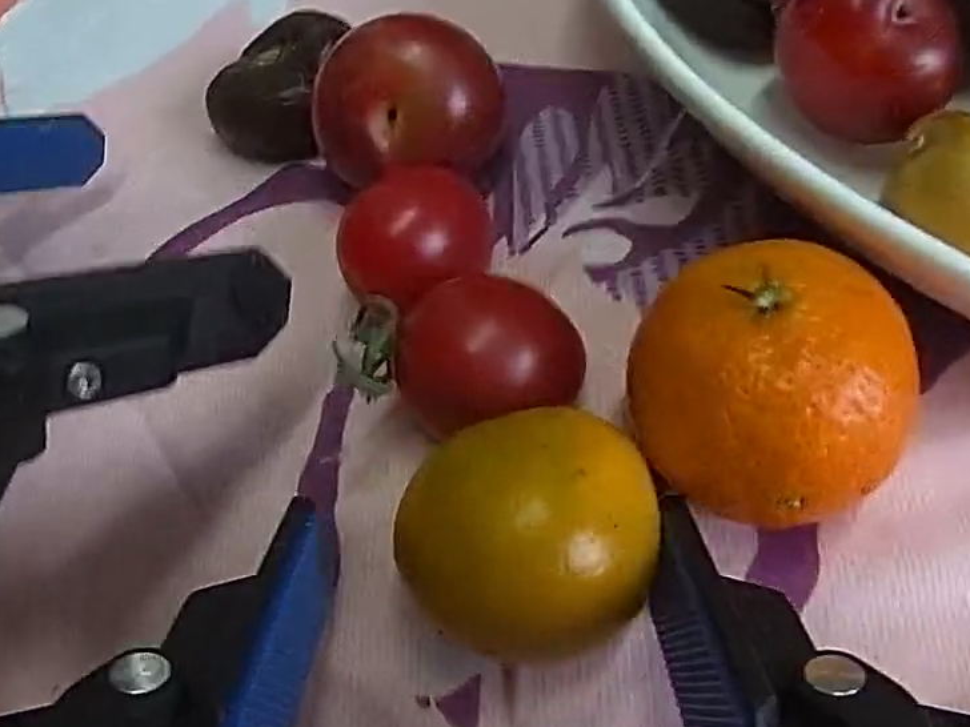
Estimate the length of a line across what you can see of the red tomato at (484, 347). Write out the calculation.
True size ~ 2.9 cm
Endpoints: (396, 371), (573, 325)
Size in the image = sqrt((573 - 396)**2 + (371 - 325)**2) = 183 px
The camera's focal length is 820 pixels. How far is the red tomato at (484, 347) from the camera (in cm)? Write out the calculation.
Distance from the camera = focal length * true size / size in the image = 820 * 2.9 / 183 = 13.0 cm
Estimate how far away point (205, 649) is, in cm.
8.3
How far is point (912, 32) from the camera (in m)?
0.132
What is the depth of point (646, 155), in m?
0.178
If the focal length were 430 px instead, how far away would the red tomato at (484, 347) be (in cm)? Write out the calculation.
Distance from the camera = focal length * true size / size in the image = 430 * 2.9 / 183 = 6.8 cm
